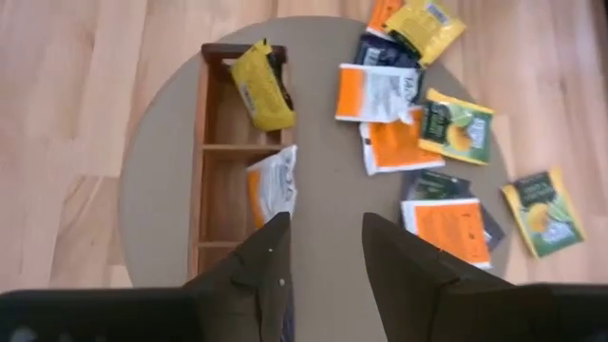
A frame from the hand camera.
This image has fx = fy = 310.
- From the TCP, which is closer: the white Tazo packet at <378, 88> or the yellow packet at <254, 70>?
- The answer is the yellow packet.
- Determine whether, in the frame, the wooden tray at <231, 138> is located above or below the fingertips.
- The wooden tray at <231, 138> appears above the fingertips in the frame.
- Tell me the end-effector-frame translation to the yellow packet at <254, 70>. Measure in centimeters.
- Move the gripper 4.8 centimetres left, 4.6 centimetres up and 15.7 centimetres forward.
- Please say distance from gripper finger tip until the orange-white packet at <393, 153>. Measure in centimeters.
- My estimate: 21.3 centimetres.
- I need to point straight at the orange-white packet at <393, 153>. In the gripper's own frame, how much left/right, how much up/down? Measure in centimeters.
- You'd move 8.0 centimetres right and 3.3 centimetres down.
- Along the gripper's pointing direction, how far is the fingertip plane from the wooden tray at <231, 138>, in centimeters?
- Around 19.0 centimetres forward.
